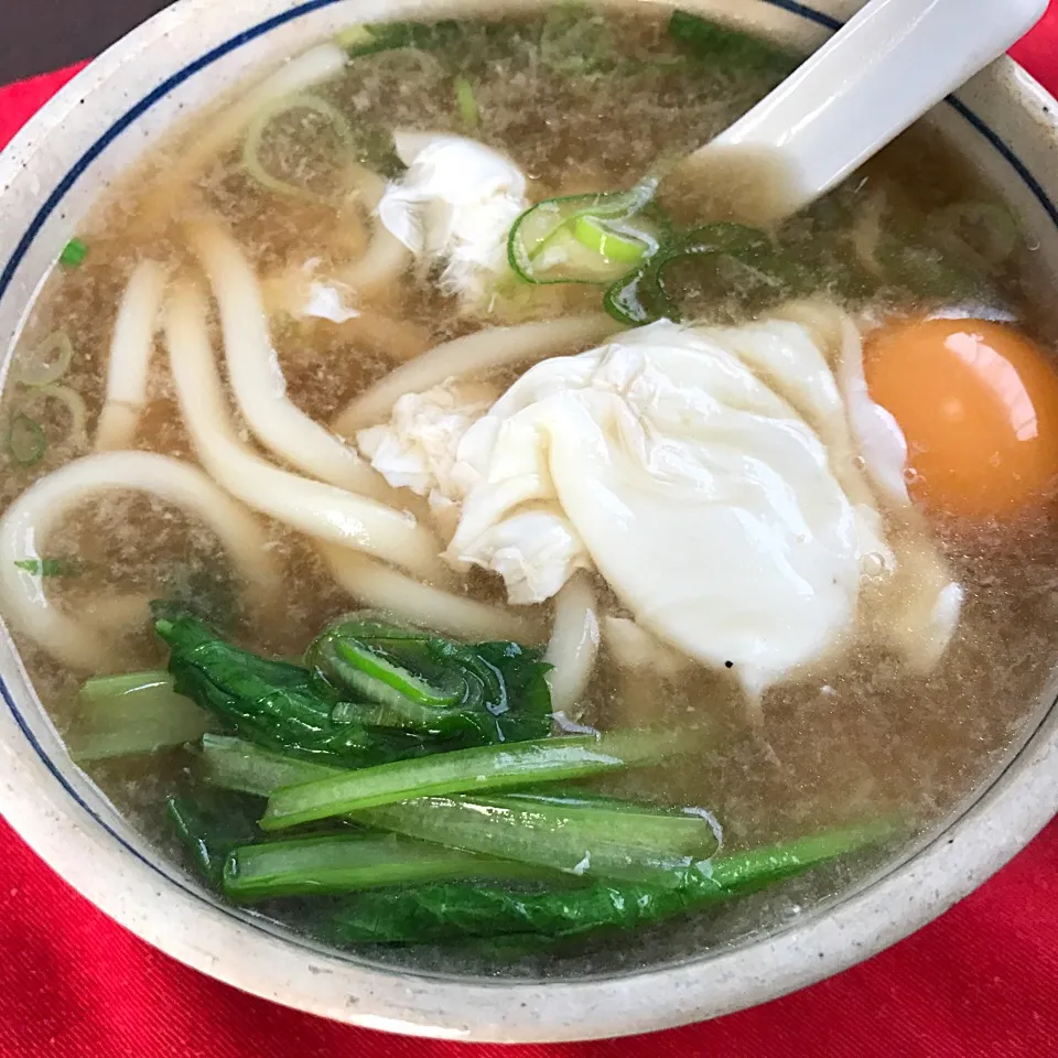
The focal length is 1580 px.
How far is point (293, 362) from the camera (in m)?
0.291
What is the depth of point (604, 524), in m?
0.267
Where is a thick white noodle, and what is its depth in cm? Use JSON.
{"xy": [267, 477], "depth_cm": 27.9}
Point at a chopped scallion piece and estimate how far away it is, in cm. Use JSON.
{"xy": [584, 236], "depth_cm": 29.2}
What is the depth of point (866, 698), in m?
0.262
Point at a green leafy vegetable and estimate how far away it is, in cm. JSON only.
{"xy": [583, 903], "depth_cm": 23.2}
